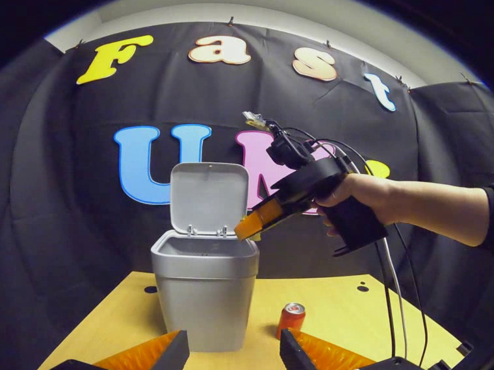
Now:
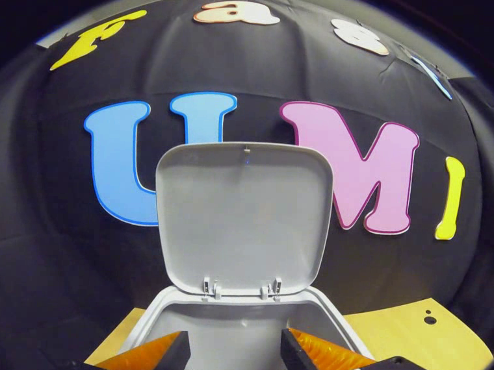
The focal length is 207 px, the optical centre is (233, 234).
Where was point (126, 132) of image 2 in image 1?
[144, 147]
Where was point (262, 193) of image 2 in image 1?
[215, 185]
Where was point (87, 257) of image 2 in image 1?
[105, 228]
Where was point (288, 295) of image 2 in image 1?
[229, 235]
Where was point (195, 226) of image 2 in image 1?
[186, 199]
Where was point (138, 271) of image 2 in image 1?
[142, 236]
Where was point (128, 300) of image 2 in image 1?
[129, 265]
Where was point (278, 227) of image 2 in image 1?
[223, 201]
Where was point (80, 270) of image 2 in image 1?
[97, 238]
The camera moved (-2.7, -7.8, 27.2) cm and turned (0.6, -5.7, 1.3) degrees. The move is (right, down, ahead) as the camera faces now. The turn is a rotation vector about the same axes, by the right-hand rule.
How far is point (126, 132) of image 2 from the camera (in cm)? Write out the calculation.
Match in image 1: (144, 147)
Lens distortion: too large to triangulate
Depth ≈ 31.8 cm
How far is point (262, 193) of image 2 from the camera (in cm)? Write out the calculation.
Match in image 1: (215, 185)
Lens distortion: too large to triangulate
Depth ≈ 21.1 cm
